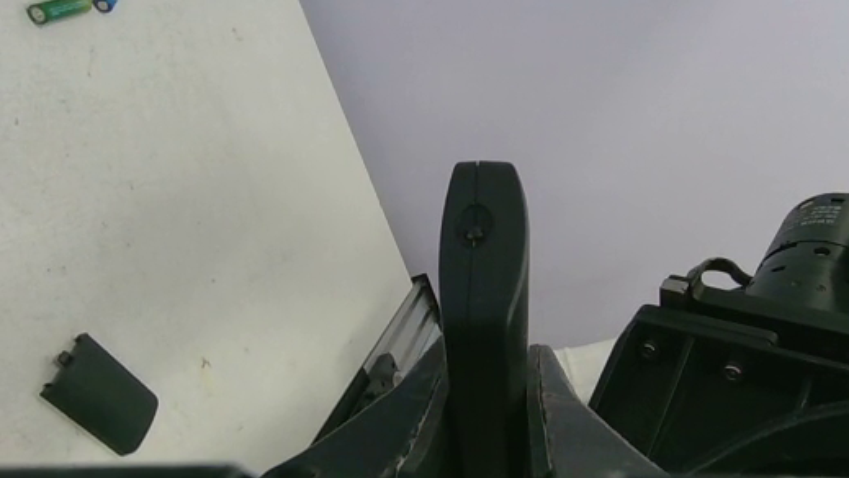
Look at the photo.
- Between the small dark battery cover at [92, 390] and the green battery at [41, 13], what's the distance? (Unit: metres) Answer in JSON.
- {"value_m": 0.208}
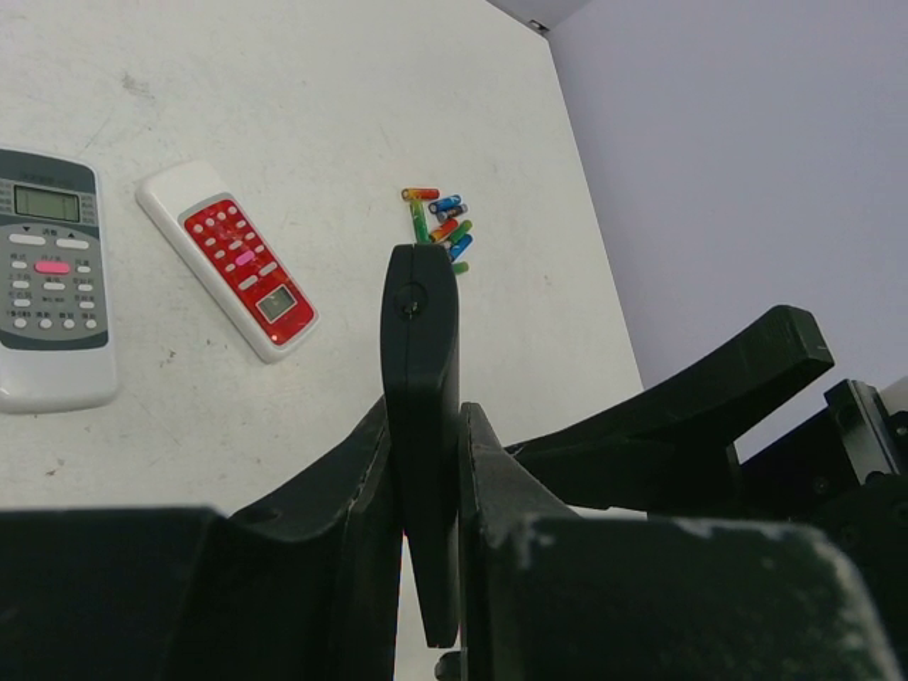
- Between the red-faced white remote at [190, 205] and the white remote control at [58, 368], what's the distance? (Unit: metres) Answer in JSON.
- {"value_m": 0.123}
